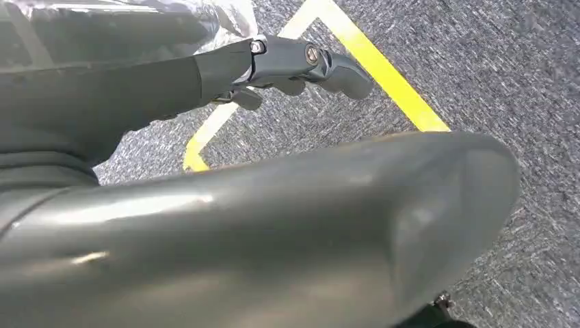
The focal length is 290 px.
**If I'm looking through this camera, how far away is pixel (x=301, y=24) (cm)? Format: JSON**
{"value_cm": 43.7}

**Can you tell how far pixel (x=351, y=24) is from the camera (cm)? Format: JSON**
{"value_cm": 41.4}

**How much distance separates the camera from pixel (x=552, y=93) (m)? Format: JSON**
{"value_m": 0.345}

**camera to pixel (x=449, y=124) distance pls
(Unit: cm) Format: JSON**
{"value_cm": 38.3}

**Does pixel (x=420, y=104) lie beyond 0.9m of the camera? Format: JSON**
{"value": false}

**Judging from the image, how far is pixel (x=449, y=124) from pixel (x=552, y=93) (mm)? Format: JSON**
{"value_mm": 114}

